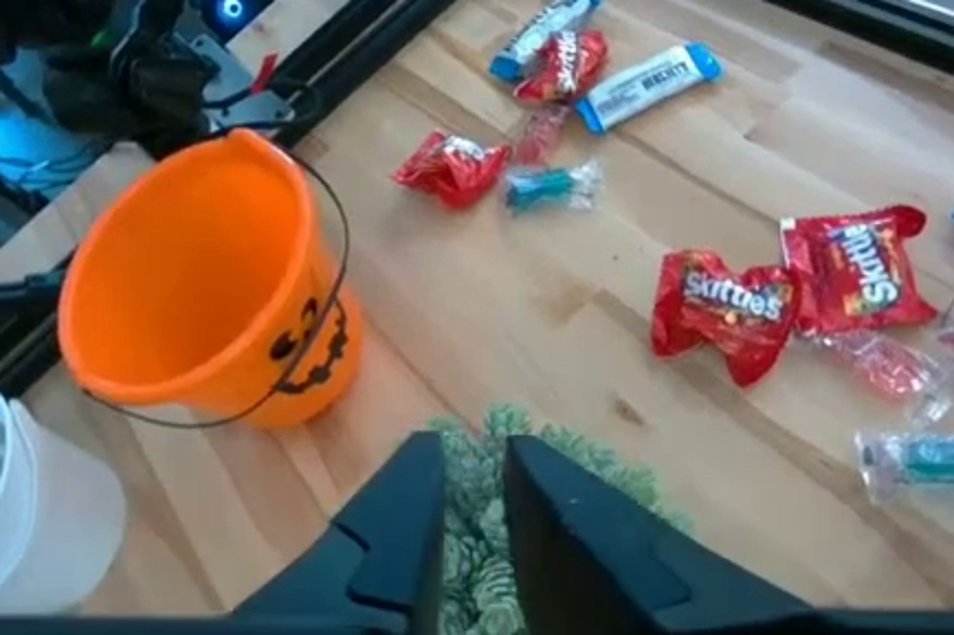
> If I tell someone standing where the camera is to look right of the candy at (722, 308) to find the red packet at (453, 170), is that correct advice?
no
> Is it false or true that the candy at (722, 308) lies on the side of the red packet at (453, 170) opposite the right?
false
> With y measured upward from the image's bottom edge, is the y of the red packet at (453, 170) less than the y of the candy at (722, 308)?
no
